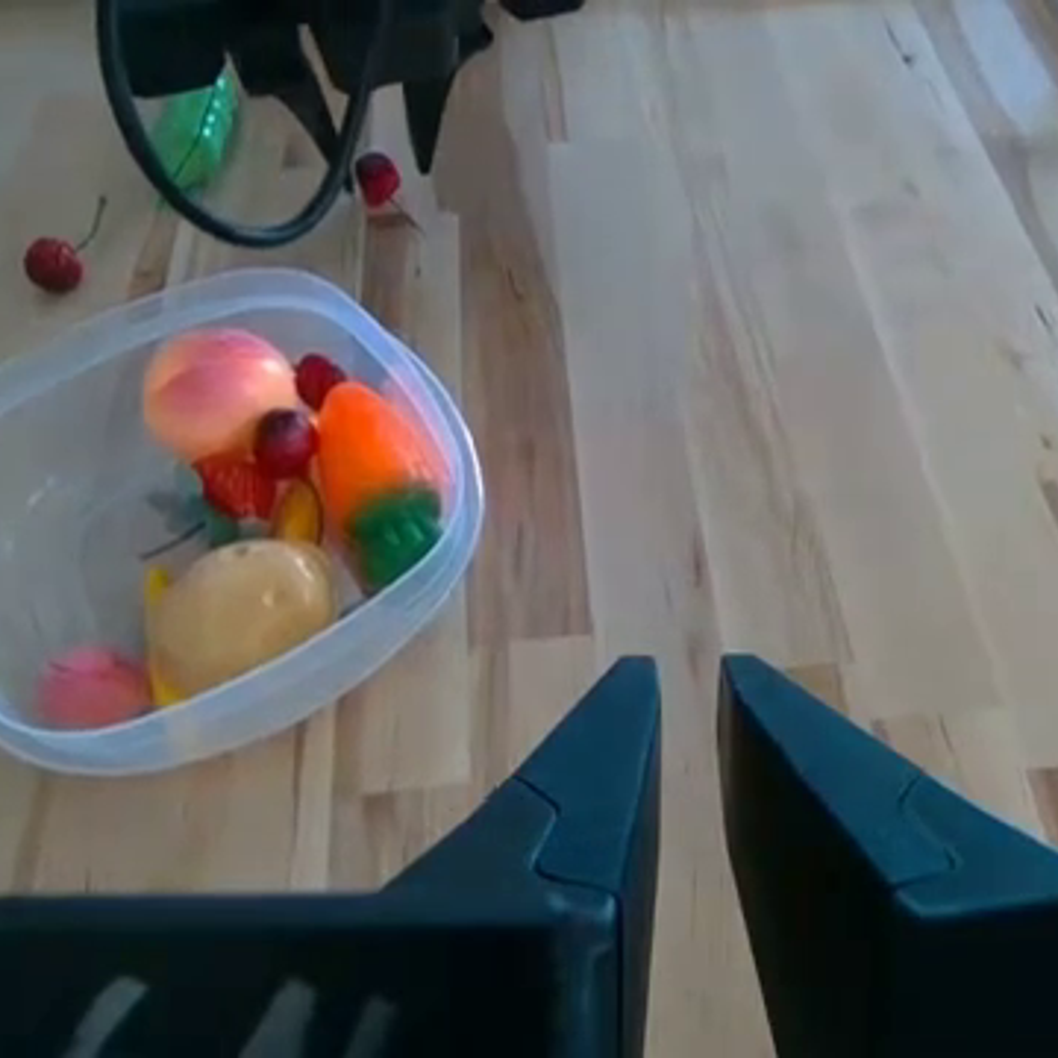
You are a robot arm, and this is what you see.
1. Measuring horizontal pixel position from the image's left edge, is the pink ball seen at 216,377 farther from that edge than the orange carrot?
No
2. Suppose someone at the camera is told the orange carrot is leftward of the pink ball seen at 216,377. Were they told the truth?
No
